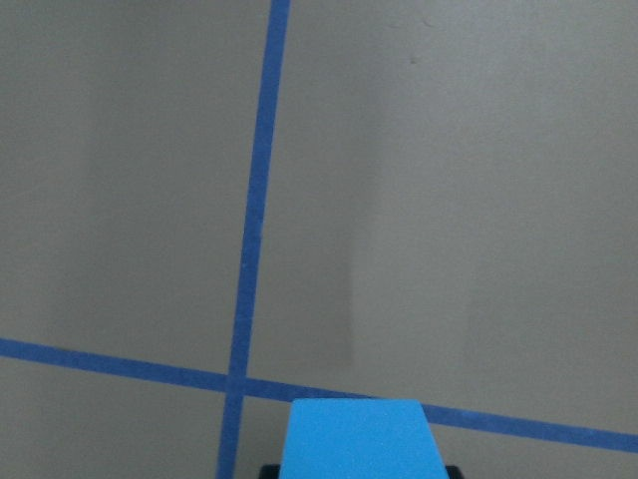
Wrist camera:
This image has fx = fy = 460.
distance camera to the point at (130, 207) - 9.9 inches
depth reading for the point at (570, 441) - 9.9 inches
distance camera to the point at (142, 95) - 9.9 inches
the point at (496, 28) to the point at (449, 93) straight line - 1.7 inches
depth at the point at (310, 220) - 9.8 inches
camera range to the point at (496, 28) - 9.7 inches
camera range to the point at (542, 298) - 9.8 inches
